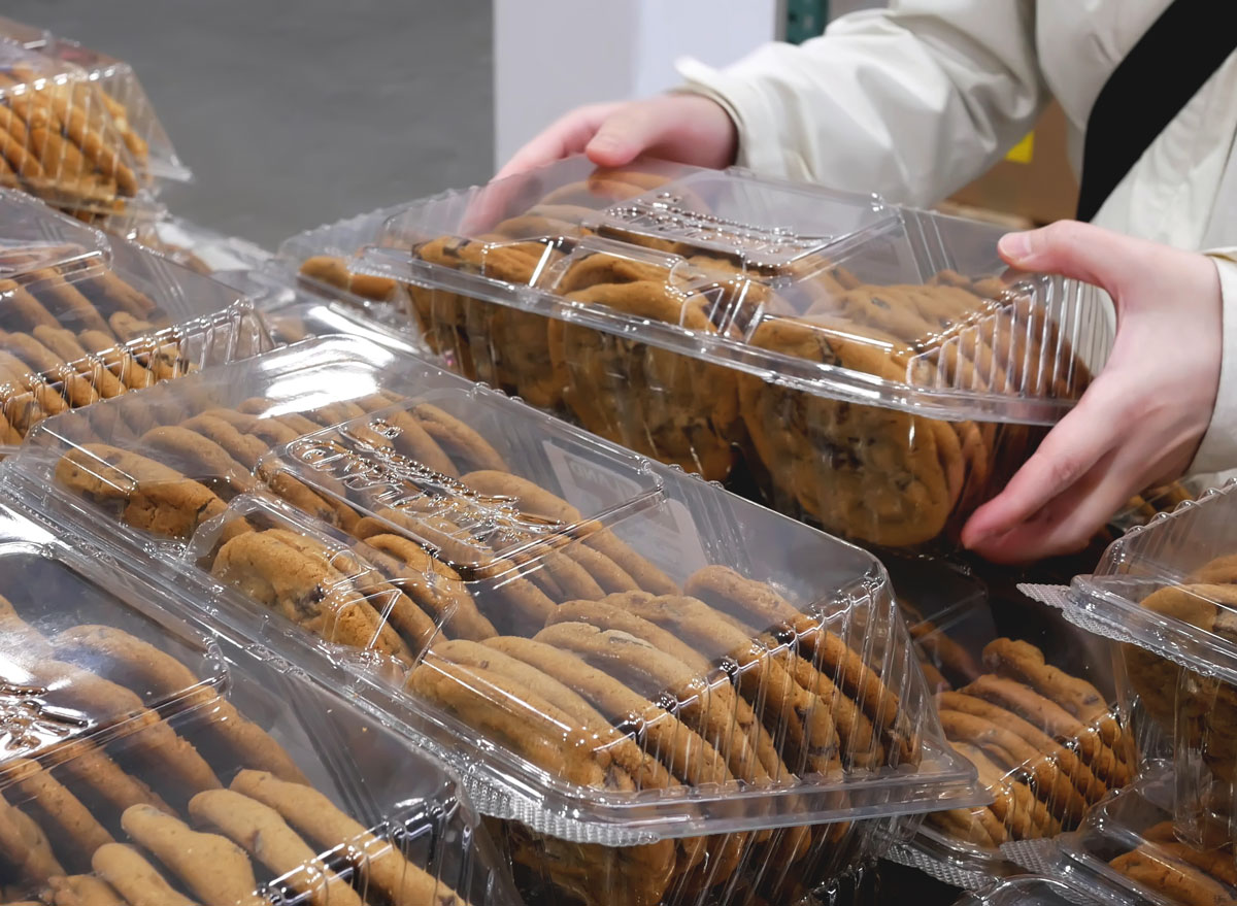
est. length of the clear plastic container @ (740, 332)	31 cm
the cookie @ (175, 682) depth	59 cm
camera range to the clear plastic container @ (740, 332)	74 cm
